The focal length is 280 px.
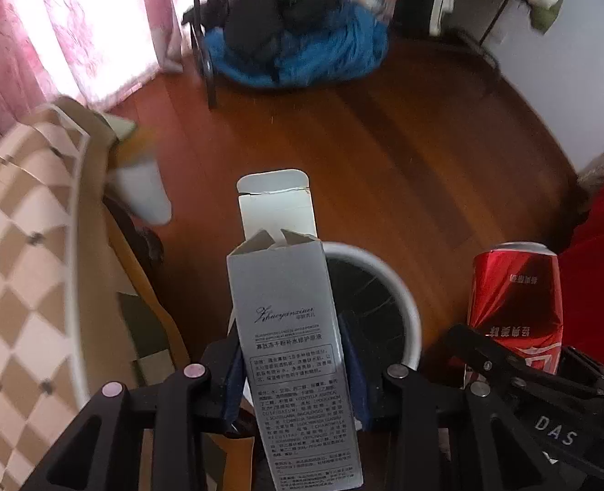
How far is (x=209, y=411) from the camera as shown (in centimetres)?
6.2

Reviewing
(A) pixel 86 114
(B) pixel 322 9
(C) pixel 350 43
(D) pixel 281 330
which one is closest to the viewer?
(D) pixel 281 330

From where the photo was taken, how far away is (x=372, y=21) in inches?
25.00

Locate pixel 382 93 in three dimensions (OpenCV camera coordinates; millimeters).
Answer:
(286, -533, 859)

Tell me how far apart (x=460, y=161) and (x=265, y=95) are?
0.68 m

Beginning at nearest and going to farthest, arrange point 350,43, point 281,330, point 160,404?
point 160,404, point 281,330, point 350,43

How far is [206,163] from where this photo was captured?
675mm

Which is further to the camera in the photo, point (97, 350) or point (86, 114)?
point (86, 114)

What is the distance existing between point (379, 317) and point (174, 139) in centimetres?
68.5

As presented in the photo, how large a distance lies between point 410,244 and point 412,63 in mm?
870

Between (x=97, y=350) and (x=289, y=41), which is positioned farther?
(x=289, y=41)

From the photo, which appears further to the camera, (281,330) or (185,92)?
(185,92)

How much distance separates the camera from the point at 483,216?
0.75 m

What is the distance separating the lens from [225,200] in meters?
0.65

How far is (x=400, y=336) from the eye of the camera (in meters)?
0.36

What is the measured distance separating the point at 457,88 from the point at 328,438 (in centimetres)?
136.2

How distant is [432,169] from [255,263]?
2.722 ft

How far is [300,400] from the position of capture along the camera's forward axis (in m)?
0.09

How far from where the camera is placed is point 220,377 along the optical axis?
0.07m

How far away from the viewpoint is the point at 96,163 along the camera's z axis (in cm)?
27.1

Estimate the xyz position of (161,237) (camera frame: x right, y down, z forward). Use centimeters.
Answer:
(-32.6, -1.7, 59.8)

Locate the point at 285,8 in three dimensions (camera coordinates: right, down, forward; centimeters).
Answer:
(-3.6, -61.9, 53.9)

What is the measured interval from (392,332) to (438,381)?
1.147ft
